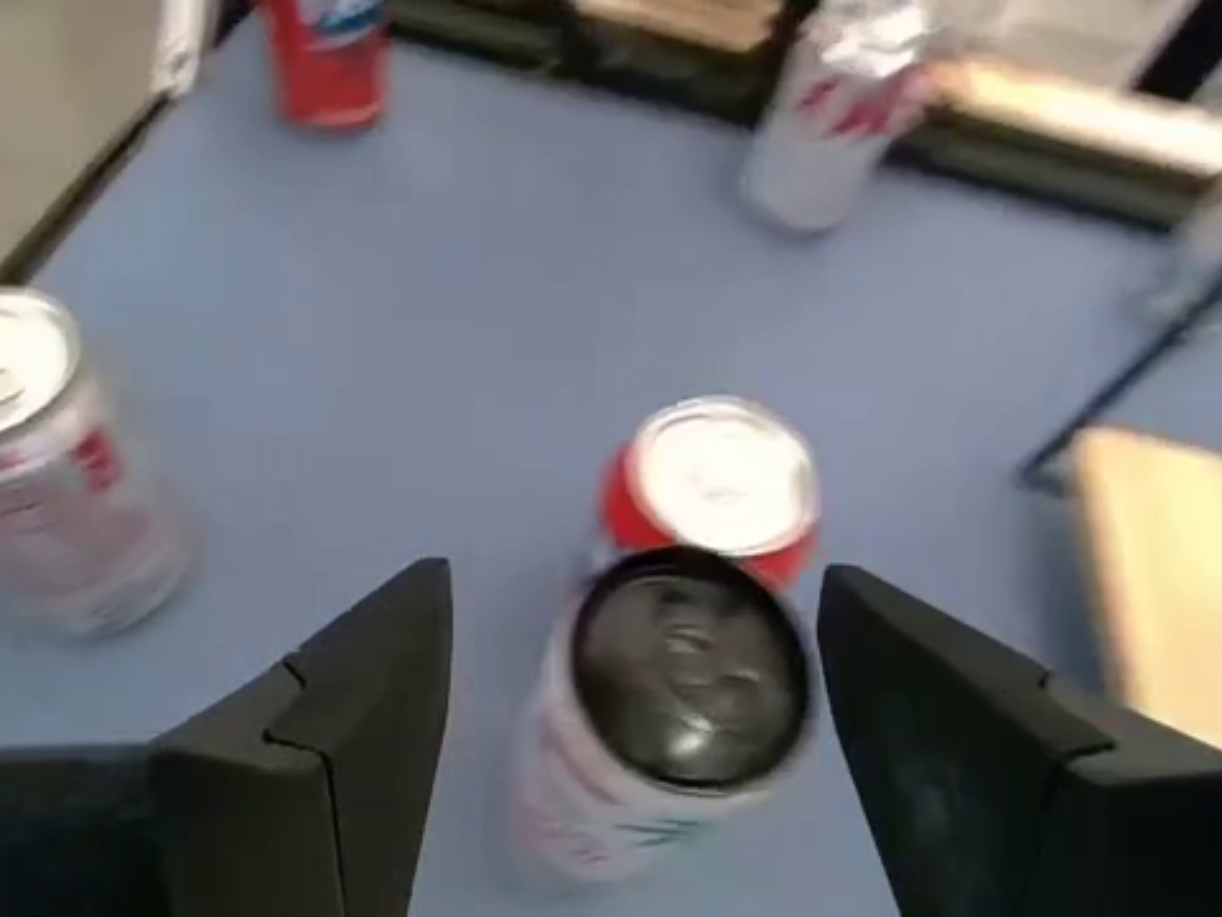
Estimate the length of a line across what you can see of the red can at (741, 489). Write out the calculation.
Actual size ~ 6.1 cm
Edges: (614, 459), (817, 507)
Apparent size = sqrt((817 - 614)**2 + (507 - 459)**2) = 209 px
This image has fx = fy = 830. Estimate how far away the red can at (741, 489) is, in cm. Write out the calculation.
Depth = focal length * actual size / apparent size = 830 * 6.1 / 209 = 24.2 cm
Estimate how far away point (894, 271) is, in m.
0.498
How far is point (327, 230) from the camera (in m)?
0.448
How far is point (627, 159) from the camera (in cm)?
52.0
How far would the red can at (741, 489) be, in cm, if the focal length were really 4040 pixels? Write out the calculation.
Depth = focal length * actual size / apparent size = 4040 * 6.1 / 209 = 117.9 cm
